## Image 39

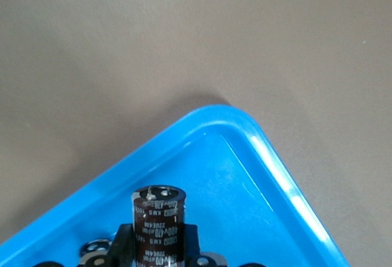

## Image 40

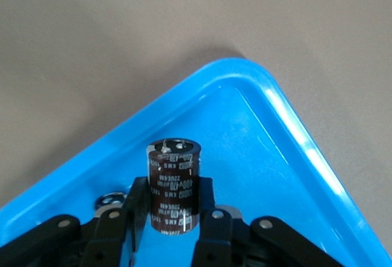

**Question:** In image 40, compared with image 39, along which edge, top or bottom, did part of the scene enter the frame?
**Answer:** Bottom

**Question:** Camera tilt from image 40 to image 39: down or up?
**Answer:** Up

